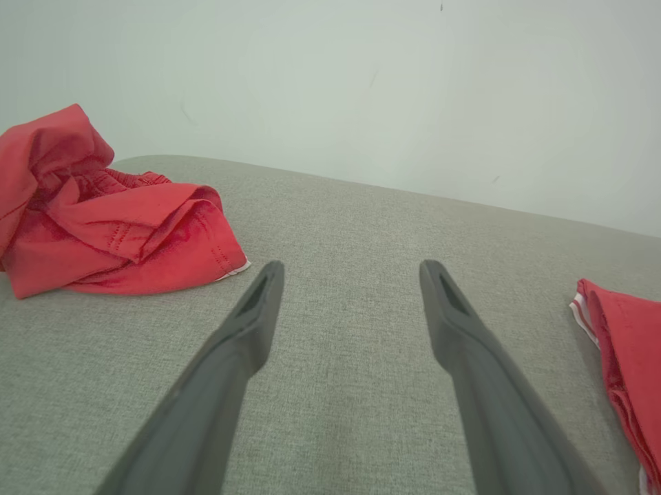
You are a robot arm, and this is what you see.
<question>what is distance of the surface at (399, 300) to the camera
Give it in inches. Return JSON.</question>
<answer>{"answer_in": 10.0}</answer>
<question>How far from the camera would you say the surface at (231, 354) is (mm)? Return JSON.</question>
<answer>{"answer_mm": 75}</answer>
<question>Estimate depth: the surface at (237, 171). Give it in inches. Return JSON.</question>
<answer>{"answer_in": 17.6}</answer>
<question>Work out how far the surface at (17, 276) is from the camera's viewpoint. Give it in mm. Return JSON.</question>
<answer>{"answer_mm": 216}</answer>
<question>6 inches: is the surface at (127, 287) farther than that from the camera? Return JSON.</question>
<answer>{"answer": true}</answer>
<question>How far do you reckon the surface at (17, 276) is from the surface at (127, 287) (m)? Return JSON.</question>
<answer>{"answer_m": 0.067}</answer>
